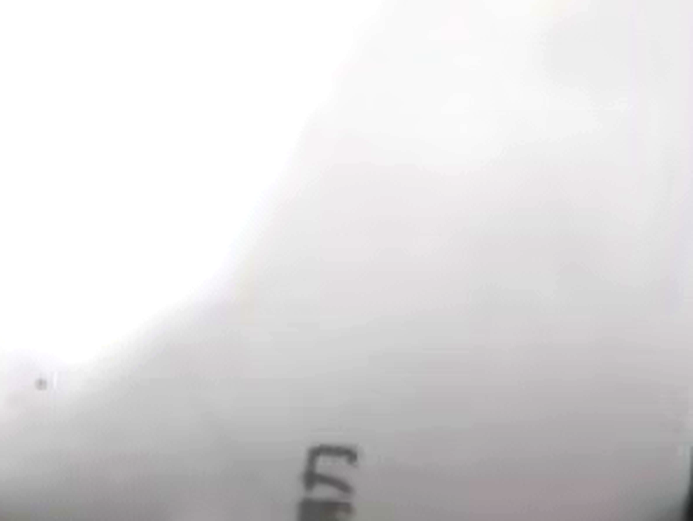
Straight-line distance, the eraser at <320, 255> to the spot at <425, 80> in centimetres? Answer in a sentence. The actual distance between the eraser at <320, 255> and the spot at <425, 80> is close to 1.6 centimeters.
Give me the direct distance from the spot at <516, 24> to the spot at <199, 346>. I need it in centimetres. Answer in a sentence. The estimated distance from the spot at <199, 346> to the spot at <516, 24> is 3.5 centimeters.
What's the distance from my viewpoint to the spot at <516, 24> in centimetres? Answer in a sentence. The image puts the spot at <516, 24> at a depth of 8.6 centimeters.
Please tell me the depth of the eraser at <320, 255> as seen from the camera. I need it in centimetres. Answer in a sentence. The estimated depth of the eraser at <320, 255> from the camera is 8.8 centimeters.
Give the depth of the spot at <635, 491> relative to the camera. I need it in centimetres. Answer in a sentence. By my estimate, the spot at <635, 491> is 9.8 centimeters from the camera.
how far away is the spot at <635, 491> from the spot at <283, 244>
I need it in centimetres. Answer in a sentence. The distance separating the spot at <283, 244> and the spot at <635, 491> is roughly 3.7 centimeters.
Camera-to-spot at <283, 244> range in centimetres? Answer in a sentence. The camera sees the spot at <283, 244> at a depth of 8.8 centimeters.
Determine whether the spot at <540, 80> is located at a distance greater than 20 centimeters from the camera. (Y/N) N.
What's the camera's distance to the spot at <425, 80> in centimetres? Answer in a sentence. The camera is separated from the spot at <425, 80> by 8.6 centimeters.
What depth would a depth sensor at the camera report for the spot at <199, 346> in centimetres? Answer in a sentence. The spot at <199, 346> appears at a camera distance of 8.9 centimeters.
